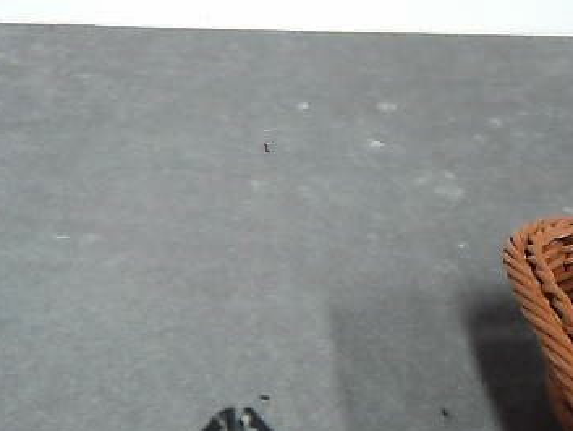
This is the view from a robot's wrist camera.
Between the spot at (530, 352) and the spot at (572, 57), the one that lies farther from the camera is the spot at (572, 57).
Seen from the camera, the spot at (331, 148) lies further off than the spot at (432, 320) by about 0.164 meters.
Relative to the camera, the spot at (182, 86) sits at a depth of 0.607 meters.
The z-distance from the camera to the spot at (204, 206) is 0.434 meters.
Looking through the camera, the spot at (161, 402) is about 0.291 meters away.
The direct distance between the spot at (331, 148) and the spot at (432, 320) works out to 0.194 meters.
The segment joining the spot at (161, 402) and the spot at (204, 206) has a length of 0.165 meters.
